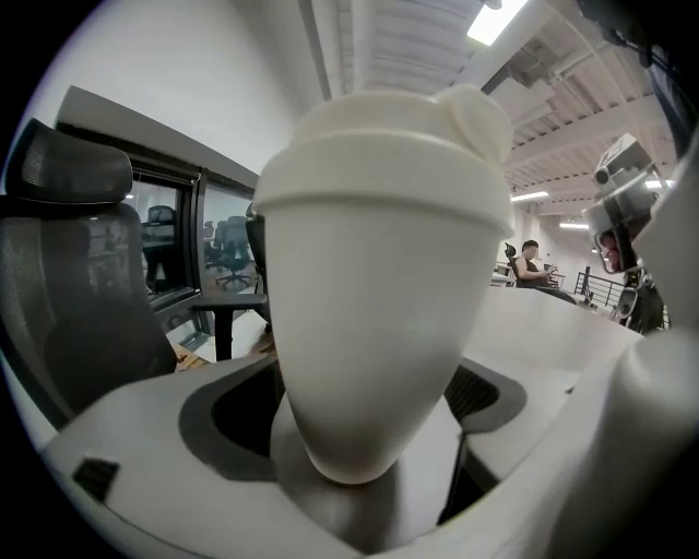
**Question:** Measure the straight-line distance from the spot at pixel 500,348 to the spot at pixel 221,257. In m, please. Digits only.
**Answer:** 1.658

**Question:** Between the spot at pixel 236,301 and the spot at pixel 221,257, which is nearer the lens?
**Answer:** spot at pixel 236,301

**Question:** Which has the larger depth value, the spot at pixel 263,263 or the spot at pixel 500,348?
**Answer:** spot at pixel 263,263

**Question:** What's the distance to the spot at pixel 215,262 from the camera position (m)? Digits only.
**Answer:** 1.029

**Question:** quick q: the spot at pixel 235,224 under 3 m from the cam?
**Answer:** yes

